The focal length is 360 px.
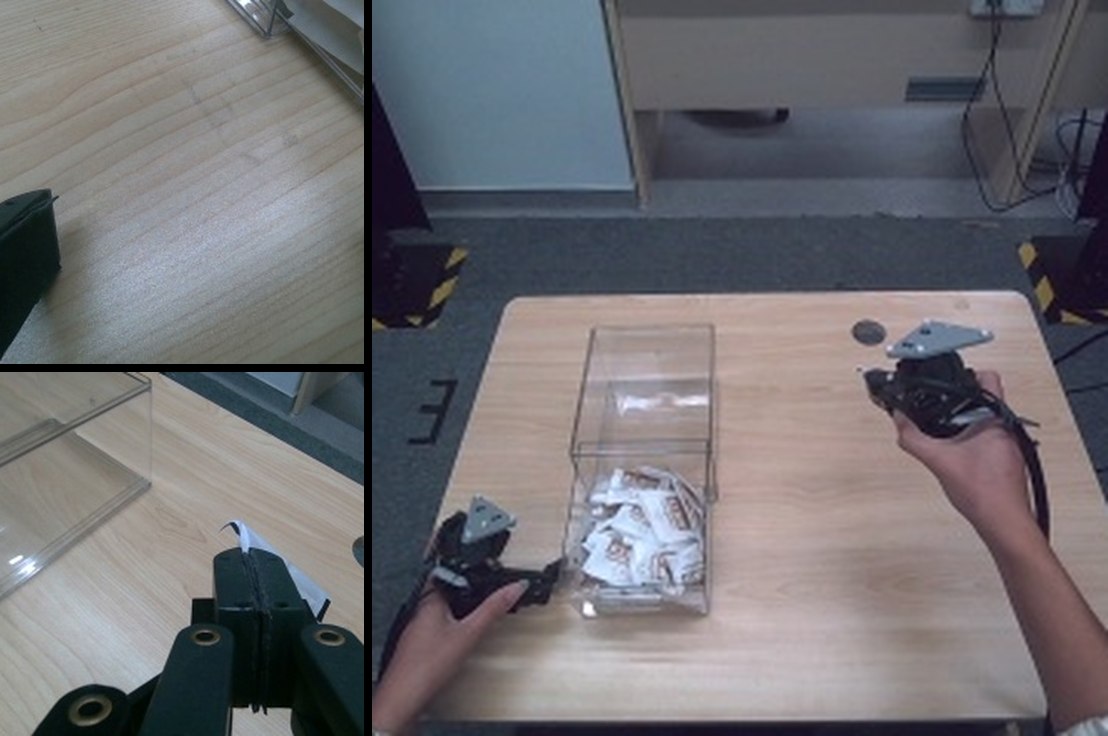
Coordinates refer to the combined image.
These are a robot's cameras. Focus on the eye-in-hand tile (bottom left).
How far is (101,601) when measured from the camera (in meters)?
0.295

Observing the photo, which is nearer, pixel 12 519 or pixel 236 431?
pixel 12 519

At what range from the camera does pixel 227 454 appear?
0.412 metres

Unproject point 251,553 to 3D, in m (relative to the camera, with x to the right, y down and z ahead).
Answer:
(0.023, 0.000, 0.116)

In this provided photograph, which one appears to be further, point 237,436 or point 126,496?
point 237,436

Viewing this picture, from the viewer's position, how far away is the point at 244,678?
8.0 cm

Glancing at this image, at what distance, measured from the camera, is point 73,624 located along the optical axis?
0.282 metres

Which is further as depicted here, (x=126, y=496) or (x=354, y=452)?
(x=354, y=452)

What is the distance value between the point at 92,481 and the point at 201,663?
260 mm

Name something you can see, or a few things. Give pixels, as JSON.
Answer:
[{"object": "thin white packet", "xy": [242, 532]}]

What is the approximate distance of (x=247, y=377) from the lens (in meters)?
1.562

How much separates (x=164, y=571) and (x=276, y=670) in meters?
0.240

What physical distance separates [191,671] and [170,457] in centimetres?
36.3

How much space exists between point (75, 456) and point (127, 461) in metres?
0.061

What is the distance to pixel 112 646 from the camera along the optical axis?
27.4cm

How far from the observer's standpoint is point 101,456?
0.288 m

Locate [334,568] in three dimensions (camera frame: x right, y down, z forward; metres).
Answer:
(0.143, 0.013, 0.327)

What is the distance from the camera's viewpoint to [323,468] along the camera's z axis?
1.349 feet
